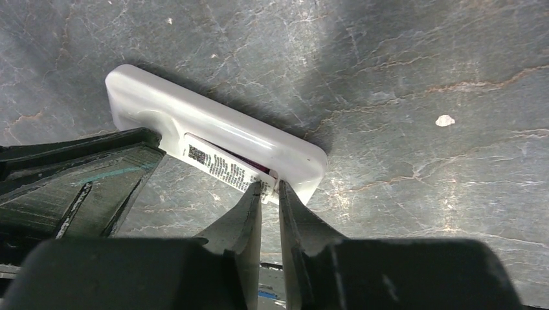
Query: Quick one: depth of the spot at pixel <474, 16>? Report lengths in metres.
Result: Estimated at 0.10 metres.
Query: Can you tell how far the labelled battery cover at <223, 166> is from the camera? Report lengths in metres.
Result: I'd say 0.15 metres.
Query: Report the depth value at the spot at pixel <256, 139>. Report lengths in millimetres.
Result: Roughly 144 millimetres from the viewpoint.
